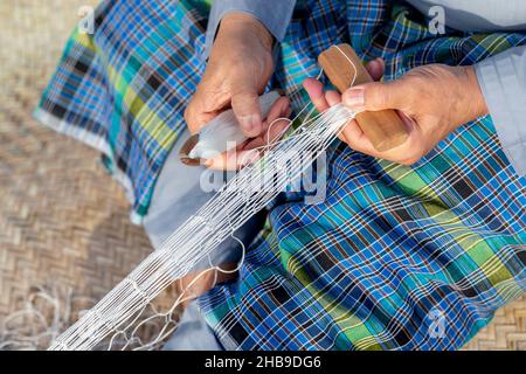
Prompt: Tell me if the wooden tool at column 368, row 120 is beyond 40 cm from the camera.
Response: Yes.

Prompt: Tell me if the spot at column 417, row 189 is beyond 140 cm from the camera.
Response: No.

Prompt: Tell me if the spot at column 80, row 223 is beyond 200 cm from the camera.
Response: No.

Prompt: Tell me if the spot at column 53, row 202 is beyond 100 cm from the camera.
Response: Yes.

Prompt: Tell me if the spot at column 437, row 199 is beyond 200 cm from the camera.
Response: No.

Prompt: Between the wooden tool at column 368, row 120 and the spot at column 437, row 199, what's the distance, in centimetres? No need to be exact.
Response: Approximately 15 cm.

